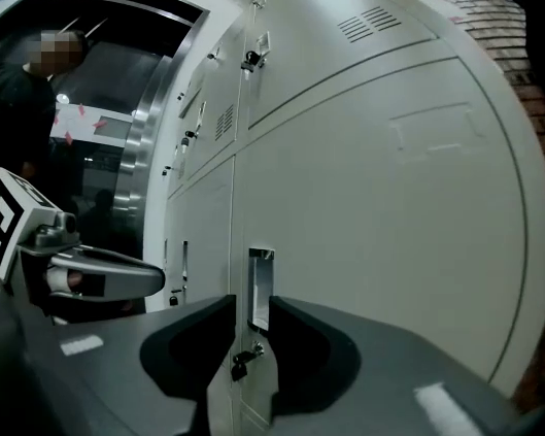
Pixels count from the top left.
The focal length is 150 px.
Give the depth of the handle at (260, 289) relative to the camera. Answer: I'd estimate 17.1 centimeters.
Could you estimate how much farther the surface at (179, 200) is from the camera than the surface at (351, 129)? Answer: Looks like 33.5 centimeters.
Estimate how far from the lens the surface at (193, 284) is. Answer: I'd estimate 31.6 centimeters.
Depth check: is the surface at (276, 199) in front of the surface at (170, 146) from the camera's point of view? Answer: Yep
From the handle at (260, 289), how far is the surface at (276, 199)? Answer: Best guess: 10.5 centimeters.
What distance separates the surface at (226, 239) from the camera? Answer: 23.4 centimeters from the camera.
